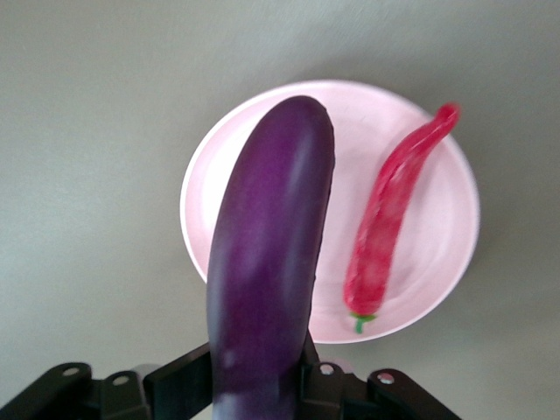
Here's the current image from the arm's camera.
**Question:** does the spot at pixel [85, 217] exceed 10 cm in distance from the camera
**Answer:** yes

**Question:** How far off is the pink plate located at [442, 254] from whoever took this picture? Write null for anything that's not in the picture.
**Answer:** 23.1 cm

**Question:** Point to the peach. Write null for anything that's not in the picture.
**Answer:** null

